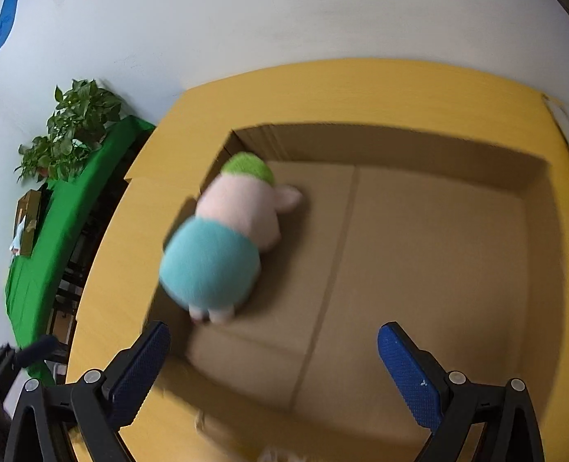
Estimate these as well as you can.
**Find the distance between the point at (344, 208) and the point at (356, 270). In cm, please. No need to be exact.**
8

**please estimate depth for the point at (348, 316)
In cm, please. No need to be exact.**
26

**which of the point at (344, 208) and the point at (214, 408) does the camera see from farther away**
point at (344, 208)

**I'm wondering how far the point at (165, 447) is from the point at (214, 408). In cm, please. No need to be exact.**
17

